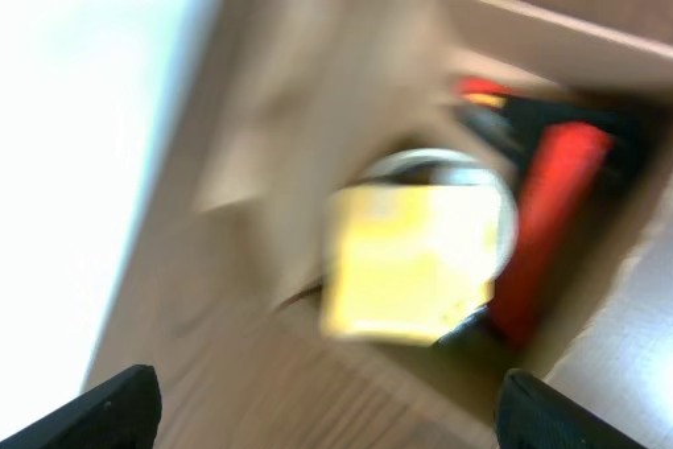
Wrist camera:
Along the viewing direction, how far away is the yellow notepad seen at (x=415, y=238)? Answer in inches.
8.4 inches from the camera.
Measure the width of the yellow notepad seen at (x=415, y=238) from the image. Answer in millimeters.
Maybe 82 millimeters.
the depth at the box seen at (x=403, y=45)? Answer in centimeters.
30.7 centimeters or so.
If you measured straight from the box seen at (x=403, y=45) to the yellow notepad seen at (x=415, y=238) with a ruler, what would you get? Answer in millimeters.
Straight line: 167 millimeters.
